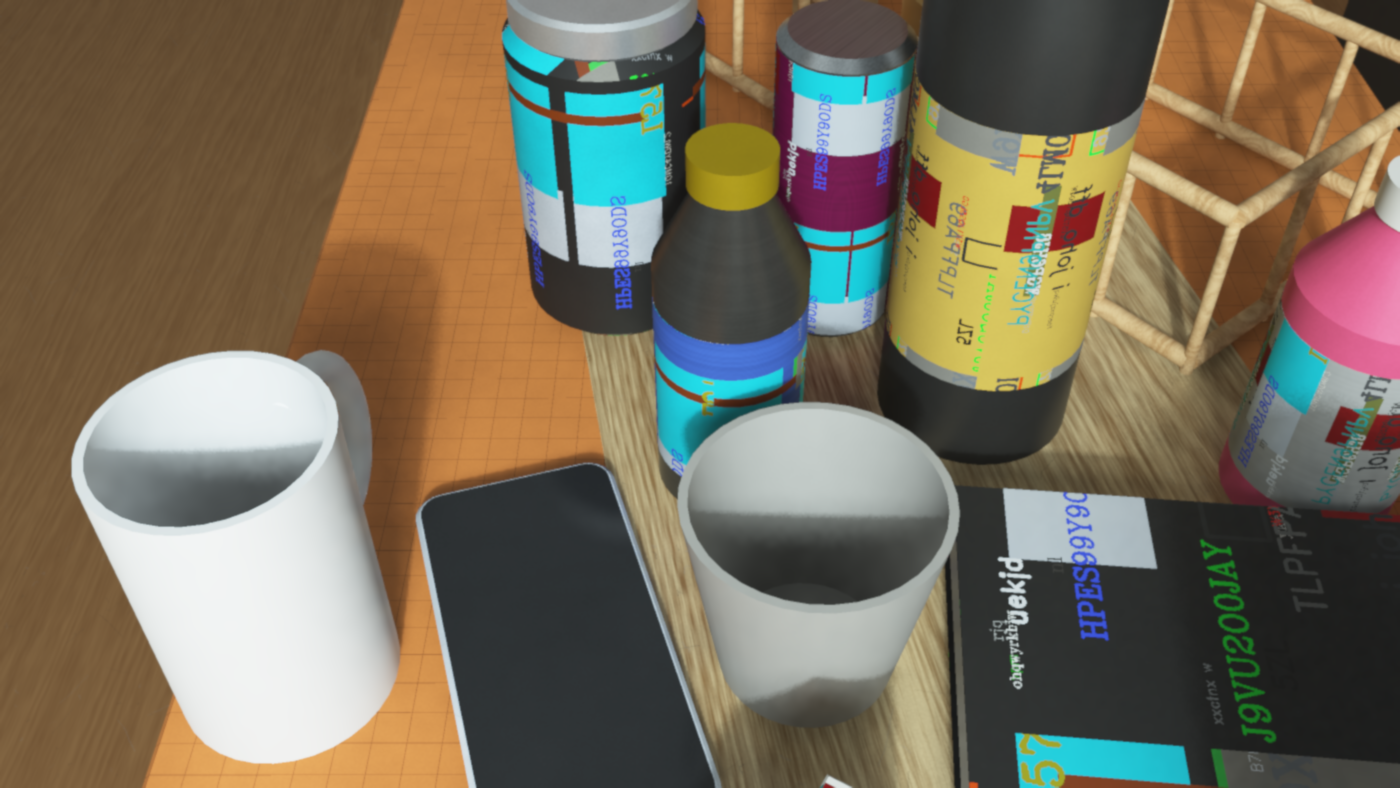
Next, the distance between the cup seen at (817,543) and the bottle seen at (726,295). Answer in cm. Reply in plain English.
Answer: The direct distance between the cup seen at (817,543) and the bottle seen at (726,295) works out to 9.5 centimeters.
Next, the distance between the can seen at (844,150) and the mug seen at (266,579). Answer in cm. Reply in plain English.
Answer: The direct distance between the can seen at (844,150) and the mug seen at (266,579) works out to 26.3 centimeters.
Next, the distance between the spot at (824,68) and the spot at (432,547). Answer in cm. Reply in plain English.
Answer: The direct distance between the spot at (824,68) and the spot at (432,547) works out to 22.4 centimeters.
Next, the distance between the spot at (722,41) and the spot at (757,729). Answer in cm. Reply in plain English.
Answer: The direct distance between the spot at (722,41) and the spot at (757,729) works out to 44.8 centimeters.
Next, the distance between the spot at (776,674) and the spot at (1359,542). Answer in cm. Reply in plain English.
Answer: The direct distance between the spot at (776,674) and the spot at (1359,542) works out to 20.8 centimeters.
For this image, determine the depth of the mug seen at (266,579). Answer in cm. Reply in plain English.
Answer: In camera coordinates, the mug seen at (266,579) has a depth of 37.8 centimeters.
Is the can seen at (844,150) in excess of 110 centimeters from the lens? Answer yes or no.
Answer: No.
